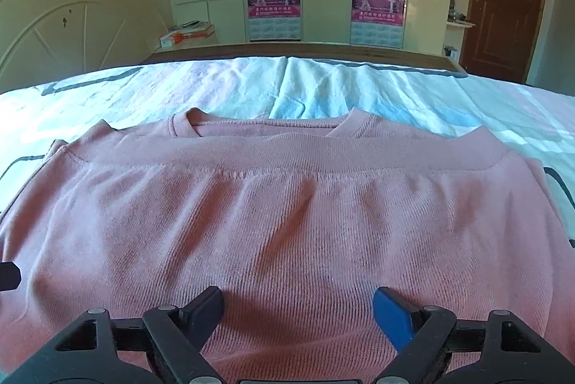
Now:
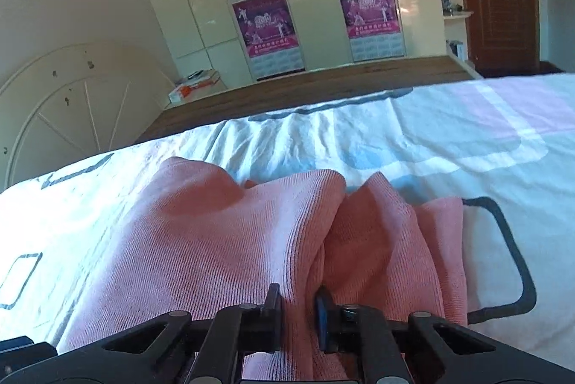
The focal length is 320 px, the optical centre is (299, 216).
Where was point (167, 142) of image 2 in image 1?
[218, 64]
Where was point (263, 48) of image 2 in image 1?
[265, 11]
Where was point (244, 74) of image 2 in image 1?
[239, 33]
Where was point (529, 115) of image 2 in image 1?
[563, 121]
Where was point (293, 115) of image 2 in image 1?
[366, 67]
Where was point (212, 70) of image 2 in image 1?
[208, 23]
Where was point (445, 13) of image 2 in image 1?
[449, 18]
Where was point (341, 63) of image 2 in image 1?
[338, 42]
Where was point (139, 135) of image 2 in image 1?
hidden
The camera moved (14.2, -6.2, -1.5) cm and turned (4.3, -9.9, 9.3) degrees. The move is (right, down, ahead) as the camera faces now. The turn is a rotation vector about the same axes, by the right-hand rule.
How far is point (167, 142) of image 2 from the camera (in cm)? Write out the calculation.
In image 1: (218, 64)
Lens distortion: too large to triangulate
Depth by eye: about 50.0 cm
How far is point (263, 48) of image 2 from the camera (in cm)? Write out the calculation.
In image 1: (265, 11)
Lens distortion: too large to triangulate
Depth by eye: about 212.2 cm
